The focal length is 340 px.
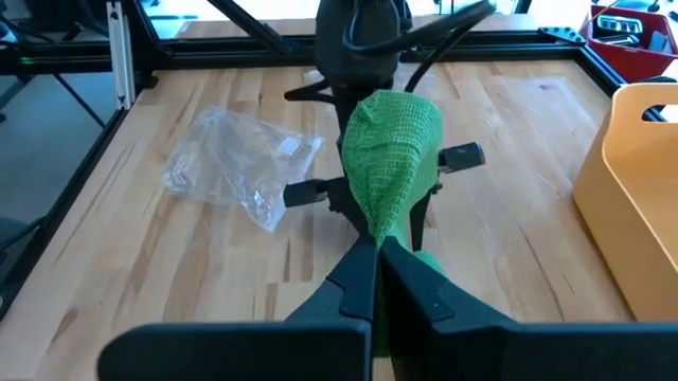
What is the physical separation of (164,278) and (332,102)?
9.10 inches

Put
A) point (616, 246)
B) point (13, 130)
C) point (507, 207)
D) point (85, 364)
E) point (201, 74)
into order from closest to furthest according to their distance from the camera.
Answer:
point (85, 364) < point (616, 246) < point (507, 207) < point (201, 74) < point (13, 130)

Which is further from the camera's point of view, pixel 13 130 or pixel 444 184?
pixel 13 130

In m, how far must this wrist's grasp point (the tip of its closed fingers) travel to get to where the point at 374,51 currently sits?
0.167

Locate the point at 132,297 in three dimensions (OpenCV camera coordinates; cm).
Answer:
(-19.5, 9.7, 31.3)

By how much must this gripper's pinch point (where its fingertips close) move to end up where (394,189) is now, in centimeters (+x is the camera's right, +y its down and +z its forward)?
(0.5, -1.9, 0.1)

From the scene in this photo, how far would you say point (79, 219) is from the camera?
0.370 m

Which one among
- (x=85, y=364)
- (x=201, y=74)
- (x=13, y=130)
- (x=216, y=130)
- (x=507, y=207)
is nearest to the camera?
(x=85, y=364)

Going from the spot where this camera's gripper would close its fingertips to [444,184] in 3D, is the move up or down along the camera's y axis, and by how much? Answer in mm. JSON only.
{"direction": "up", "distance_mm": 28}

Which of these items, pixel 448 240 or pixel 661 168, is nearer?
pixel 448 240

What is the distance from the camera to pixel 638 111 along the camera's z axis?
1.122ft

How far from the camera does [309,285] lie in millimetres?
321

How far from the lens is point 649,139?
0.367m

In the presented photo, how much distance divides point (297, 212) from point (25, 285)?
10.39 inches

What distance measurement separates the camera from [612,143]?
1.194 feet

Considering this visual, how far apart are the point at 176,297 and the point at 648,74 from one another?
8.265ft

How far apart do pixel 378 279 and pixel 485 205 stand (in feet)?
1.085

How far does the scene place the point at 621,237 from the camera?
30.6 centimetres

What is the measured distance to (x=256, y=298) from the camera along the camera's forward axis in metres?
0.313

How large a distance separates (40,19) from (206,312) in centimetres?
301.2

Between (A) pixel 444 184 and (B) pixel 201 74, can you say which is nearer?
(A) pixel 444 184

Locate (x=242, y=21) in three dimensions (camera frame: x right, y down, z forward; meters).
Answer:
(-0.159, -0.263, 0.524)

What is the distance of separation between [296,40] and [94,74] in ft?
1.123

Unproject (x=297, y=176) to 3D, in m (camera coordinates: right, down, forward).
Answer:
(-0.057, -0.019, 0.407)

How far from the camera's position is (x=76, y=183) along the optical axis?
15.94 inches

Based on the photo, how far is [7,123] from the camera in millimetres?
1611

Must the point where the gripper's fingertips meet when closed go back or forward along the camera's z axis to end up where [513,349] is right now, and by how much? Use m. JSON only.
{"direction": "back", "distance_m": 0.074}
